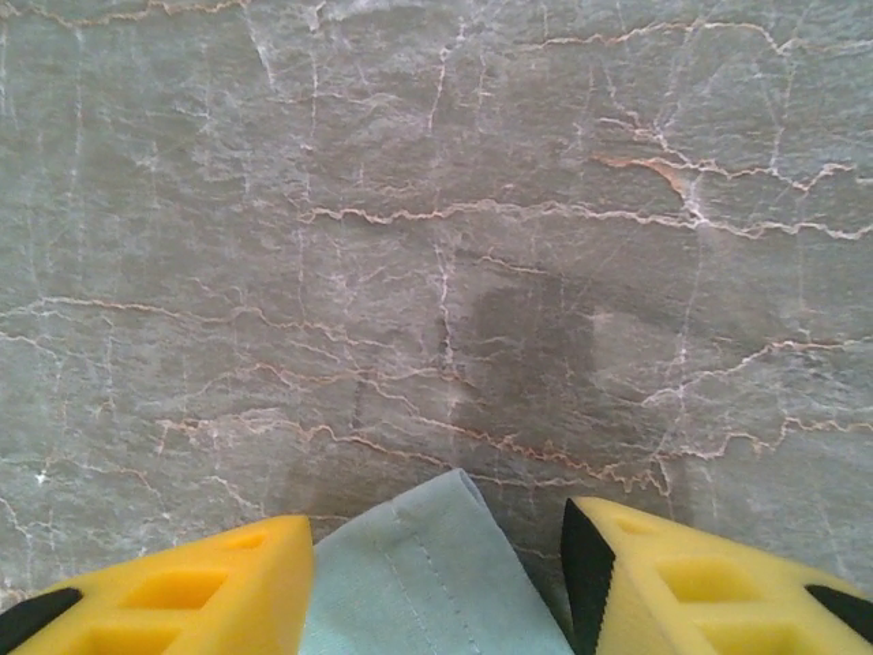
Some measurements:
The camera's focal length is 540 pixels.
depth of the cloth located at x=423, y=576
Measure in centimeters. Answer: 9.1 centimeters.
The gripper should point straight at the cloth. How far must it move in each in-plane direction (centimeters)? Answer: Left by 0.2 centimeters, down by 0.6 centimeters.
